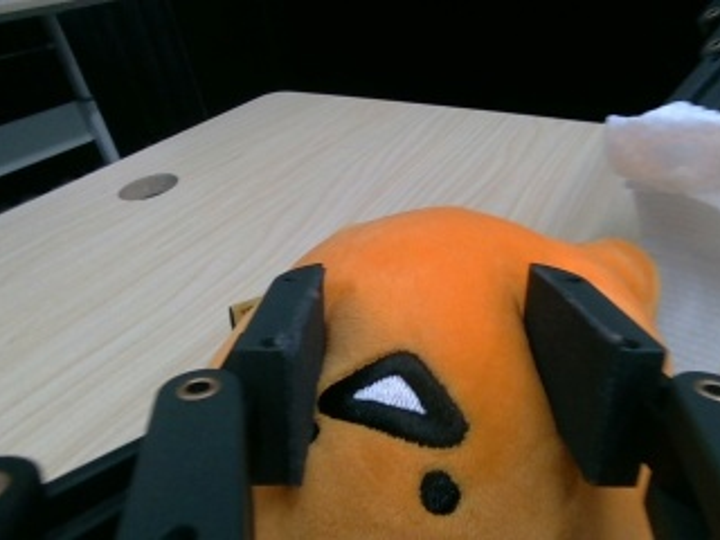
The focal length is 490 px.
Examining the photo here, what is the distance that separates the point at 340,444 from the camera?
0.086 m

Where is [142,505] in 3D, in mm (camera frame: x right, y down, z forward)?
(-21, 23, 48)

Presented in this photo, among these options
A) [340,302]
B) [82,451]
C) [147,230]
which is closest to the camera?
[340,302]

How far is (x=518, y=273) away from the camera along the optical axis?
114 millimetres

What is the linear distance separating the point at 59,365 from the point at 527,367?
247 mm

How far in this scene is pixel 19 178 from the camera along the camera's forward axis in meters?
1.827

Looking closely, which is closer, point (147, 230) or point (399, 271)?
point (399, 271)

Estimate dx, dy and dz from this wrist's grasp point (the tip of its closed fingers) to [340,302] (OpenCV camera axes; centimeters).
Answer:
(-1.9, -0.1, -0.8)

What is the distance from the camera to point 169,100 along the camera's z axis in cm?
227.1

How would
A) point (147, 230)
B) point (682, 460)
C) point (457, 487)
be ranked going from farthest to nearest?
1. point (147, 230)
2. point (457, 487)
3. point (682, 460)

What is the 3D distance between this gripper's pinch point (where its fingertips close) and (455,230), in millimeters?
24

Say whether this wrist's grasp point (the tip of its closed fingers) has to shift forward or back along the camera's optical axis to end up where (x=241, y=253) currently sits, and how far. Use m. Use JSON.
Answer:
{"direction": "forward", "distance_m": 0.205}

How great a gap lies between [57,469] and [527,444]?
19.9 cm

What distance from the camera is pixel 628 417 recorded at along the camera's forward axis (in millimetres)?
70

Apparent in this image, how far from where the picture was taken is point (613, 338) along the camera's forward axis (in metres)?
0.070

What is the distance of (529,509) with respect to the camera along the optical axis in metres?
0.080

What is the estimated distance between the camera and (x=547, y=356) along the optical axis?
8.9cm

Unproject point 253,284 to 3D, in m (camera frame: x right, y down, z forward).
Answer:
(-0.062, 0.009, 0.288)

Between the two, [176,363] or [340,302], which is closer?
[340,302]

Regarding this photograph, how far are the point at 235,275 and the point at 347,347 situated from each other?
21.6 centimetres

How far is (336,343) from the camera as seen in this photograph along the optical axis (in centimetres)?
9.8

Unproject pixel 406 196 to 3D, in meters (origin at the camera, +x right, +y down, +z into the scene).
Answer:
(0.034, -0.052, 0.350)

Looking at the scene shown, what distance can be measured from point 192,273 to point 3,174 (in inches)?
75.23

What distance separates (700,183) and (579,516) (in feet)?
0.357

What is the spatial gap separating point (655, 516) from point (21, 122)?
210.9 centimetres

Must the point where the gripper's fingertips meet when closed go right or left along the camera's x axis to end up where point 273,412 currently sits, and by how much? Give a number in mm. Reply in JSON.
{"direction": "left", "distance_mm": 28}

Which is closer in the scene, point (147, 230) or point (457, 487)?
point (457, 487)
